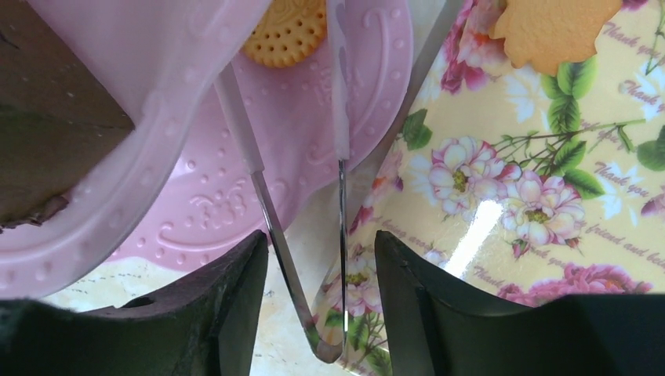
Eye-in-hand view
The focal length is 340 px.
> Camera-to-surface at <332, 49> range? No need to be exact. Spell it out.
one hundred forty-seven millimetres
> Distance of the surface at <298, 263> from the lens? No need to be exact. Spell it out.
one hundred seventy-six millimetres
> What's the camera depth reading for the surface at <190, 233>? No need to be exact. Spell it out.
one hundred sixty-nine millimetres
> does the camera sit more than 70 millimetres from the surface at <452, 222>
yes
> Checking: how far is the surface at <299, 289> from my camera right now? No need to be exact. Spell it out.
one hundred sixty-nine millimetres
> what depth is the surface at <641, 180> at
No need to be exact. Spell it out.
one hundred forty-eight millimetres
